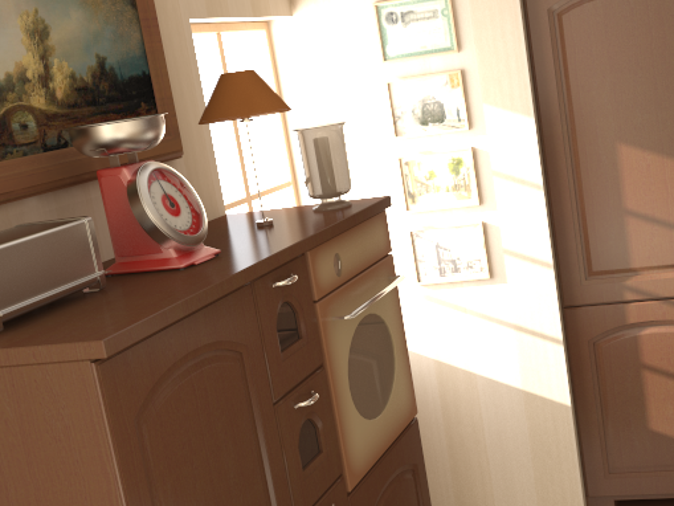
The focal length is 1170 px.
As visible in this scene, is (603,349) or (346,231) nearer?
(346,231)

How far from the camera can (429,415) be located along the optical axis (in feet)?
13.8

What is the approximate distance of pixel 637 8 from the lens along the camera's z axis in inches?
146

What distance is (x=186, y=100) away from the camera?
3304 mm

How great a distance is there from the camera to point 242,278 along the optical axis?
7.75 feet

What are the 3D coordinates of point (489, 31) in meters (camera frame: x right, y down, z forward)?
(0.50, -0.72, 3.85)

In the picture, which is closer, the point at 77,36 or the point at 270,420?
the point at 270,420

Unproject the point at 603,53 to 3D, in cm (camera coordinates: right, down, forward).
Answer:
(86, -64, 378)

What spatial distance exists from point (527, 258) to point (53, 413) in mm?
2315

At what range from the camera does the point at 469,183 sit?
398 centimetres

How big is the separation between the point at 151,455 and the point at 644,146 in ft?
7.57

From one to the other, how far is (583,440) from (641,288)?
0.59 meters

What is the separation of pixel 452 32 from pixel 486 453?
1.47m

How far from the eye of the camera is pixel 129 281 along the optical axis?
8.05 ft

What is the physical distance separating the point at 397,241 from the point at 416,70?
0.59 metres

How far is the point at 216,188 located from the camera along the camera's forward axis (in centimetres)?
342

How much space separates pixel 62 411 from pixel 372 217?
139 centimetres

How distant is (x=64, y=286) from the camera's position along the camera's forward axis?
7.42 ft

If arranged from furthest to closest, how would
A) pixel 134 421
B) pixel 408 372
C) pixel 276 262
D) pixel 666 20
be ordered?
pixel 666 20 → pixel 408 372 → pixel 276 262 → pixel 134 421

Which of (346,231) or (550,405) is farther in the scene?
(550,405)

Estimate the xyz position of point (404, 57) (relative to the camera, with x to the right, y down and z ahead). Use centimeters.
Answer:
(23, -65, 397)

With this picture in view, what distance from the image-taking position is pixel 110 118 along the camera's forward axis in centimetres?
290

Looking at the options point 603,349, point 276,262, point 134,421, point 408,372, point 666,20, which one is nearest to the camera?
point 134,421
